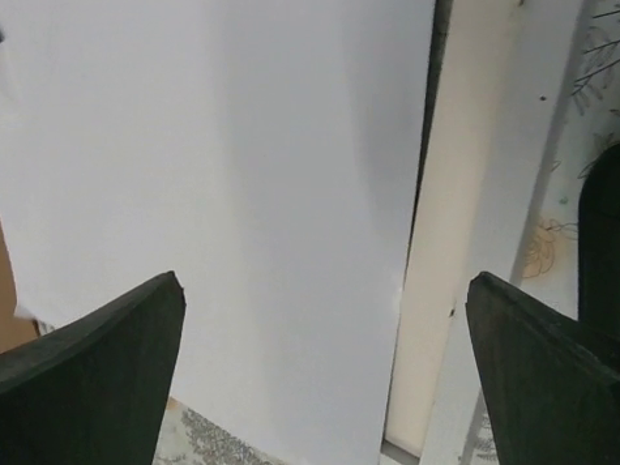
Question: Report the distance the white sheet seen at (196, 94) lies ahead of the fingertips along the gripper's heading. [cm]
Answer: 14.8 centimetres

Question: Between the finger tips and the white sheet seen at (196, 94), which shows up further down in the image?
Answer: the finger tips

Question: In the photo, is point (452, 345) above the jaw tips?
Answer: no

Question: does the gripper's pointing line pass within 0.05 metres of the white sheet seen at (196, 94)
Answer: no

